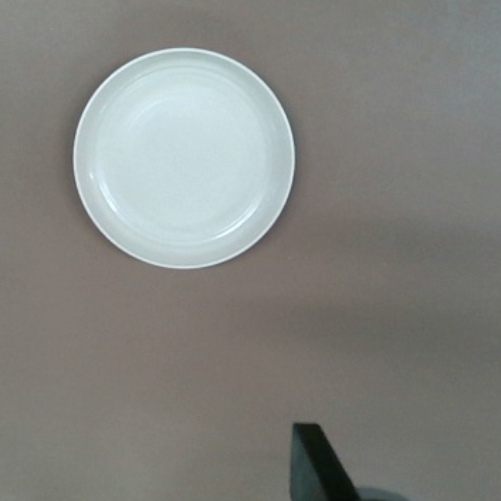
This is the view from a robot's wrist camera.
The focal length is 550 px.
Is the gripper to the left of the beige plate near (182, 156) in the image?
Yes.

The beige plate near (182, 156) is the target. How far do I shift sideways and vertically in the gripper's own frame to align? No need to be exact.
Right 0.02 meters and up 0.09 meters.

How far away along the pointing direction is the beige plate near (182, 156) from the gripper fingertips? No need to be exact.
0.36 meters.

